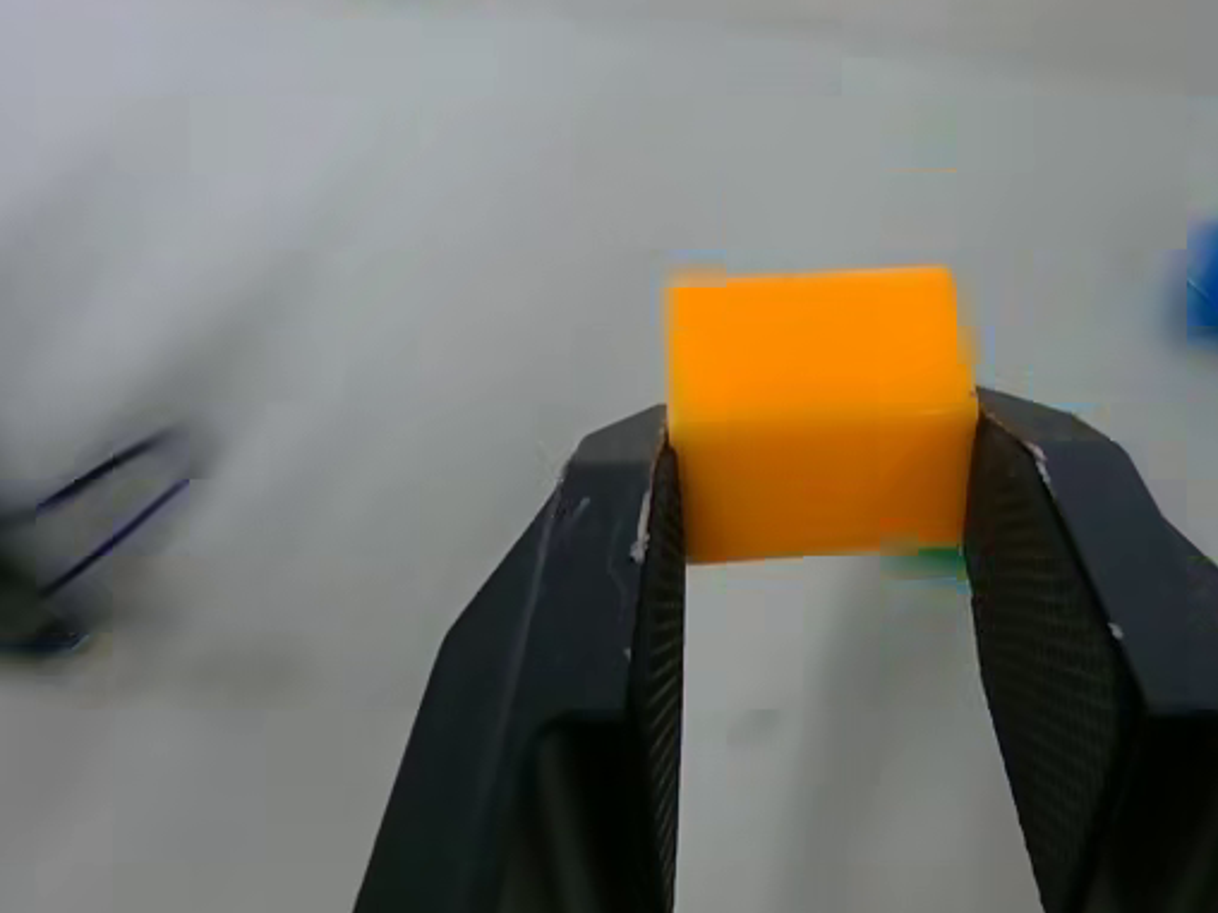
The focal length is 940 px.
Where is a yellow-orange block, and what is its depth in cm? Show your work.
Pixel: (816, 408)
Edges: (671, 421), (977, 408)
Apparent size = √((977 - 671)² + (421 - 408)²) = 306 px
Actual size ≈ 2.9 cm
Depth = focal length × actual size / apparent size = 940 × 2.9 / 306 = 8.9 cm
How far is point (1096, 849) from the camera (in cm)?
6.3
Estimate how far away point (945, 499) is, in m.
0.09
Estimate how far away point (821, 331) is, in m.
0.09
